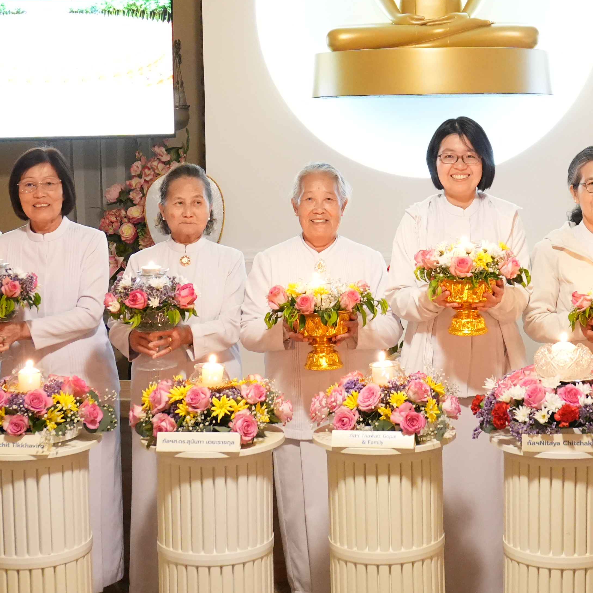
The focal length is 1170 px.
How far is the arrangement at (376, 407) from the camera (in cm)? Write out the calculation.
Edge pixels: (312, 396), (461, 412)
True size ≈ 40.9 cm
Size in pixels = √((461 − 312)² + (412 − 396)²) = 150 px
Depth = focal length × true size / size in pixels = 1170 × 40.9 / 150 = 319.0 cm
